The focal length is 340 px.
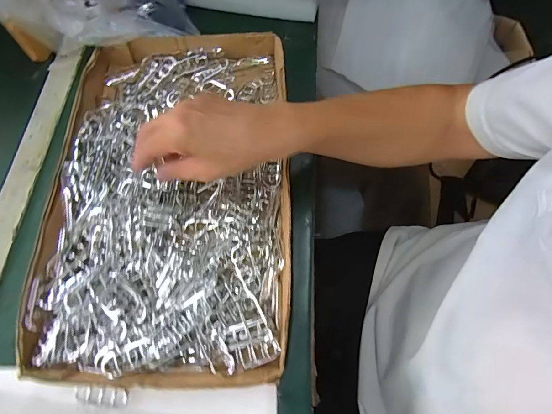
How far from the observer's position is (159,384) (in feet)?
1.002

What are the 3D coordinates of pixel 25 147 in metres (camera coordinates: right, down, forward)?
(-0.326, -0.077, 0.432)

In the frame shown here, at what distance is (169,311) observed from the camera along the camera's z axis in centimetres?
34.0

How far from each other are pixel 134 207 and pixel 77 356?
158 millimetres

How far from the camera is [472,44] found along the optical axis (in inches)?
37.64

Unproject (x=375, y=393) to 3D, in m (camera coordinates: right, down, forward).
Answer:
(0.118, 0.224, 0.420)

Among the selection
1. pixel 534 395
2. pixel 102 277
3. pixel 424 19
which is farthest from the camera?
pixel 424 19

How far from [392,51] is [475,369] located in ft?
3.006

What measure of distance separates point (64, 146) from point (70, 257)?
0.444 feet

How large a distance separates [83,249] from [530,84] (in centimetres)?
45.0

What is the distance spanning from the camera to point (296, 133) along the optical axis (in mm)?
318

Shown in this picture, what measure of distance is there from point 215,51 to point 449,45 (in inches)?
30.90

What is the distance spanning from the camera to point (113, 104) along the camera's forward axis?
439 millimetres

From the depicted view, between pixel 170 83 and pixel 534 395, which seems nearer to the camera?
pixel 534 395

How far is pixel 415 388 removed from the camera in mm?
361

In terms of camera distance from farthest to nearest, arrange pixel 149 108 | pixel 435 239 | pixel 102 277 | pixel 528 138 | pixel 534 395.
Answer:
pixel 435 239 → pixel 149 108 → pixel 102 277 → pixel 528 138 → pixel 534 395

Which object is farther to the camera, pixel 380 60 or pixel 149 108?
pixel 380 60

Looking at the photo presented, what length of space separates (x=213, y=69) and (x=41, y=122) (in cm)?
24.0

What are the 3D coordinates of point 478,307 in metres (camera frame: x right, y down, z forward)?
(0.184, 0.092, 0.322)

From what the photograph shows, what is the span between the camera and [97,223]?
374mm

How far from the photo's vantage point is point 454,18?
94.4 centimetres

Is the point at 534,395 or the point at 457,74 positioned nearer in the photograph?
the point at 534,395

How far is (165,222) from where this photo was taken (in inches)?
14.84
